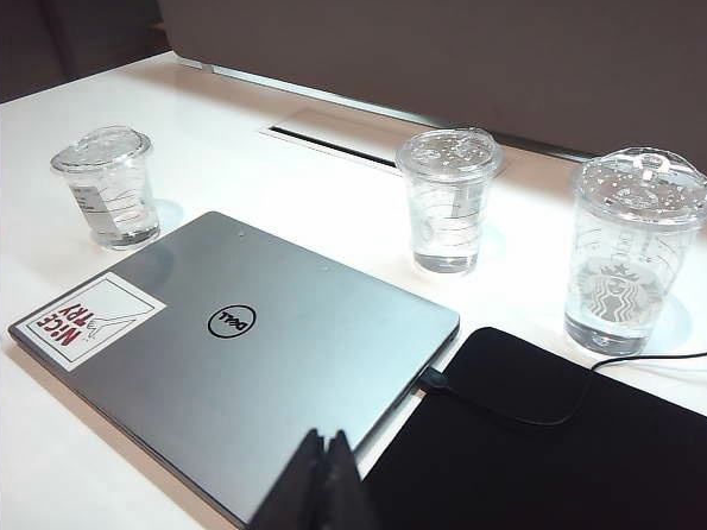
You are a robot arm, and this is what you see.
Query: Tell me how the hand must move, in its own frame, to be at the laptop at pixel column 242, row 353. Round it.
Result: 11 centimeters to the left, 22 centimeters down, 26 centimeters forward.
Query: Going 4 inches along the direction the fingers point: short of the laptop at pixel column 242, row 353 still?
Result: Yes.
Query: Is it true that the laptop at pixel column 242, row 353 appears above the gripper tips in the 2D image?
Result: Yes.
